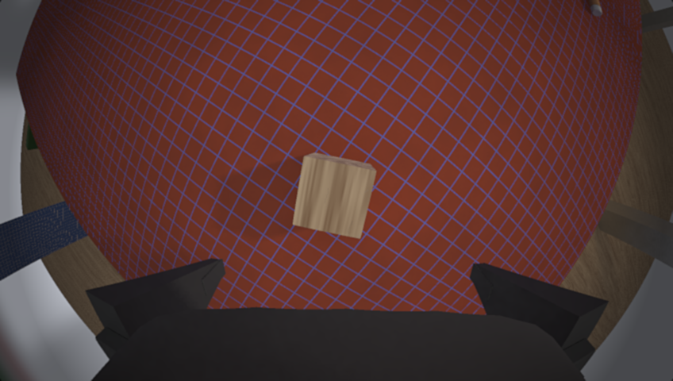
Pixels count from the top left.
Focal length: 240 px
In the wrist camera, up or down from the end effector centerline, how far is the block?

Up: 0.018 m

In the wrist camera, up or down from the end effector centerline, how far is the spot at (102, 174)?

Up: 0.027 m

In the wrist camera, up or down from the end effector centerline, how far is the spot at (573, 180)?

Up: 0.024 m

